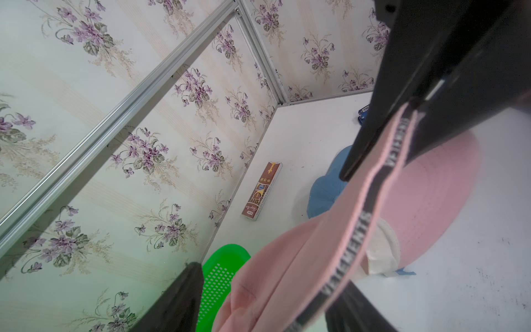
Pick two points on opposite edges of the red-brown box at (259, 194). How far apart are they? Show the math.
True size ≈ 18.6 cm
Edges: (248, 217), (276, 162)
Size in pixels = √((276 - 248)² + (217 - 162)²) = 62 px
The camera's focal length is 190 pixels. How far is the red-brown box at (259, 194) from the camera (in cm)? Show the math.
Distance from the camera = focal length × true size / size in pixels = 190 × 18.6 / 62 = 57.0 cm
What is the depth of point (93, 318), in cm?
39.1
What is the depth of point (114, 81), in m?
0.409
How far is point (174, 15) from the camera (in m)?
0.502
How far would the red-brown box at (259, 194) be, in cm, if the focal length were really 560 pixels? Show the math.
Distance from the camera = focal length × true size / size in pixels = 560 × 18.6 / 62 = 168.0 cm
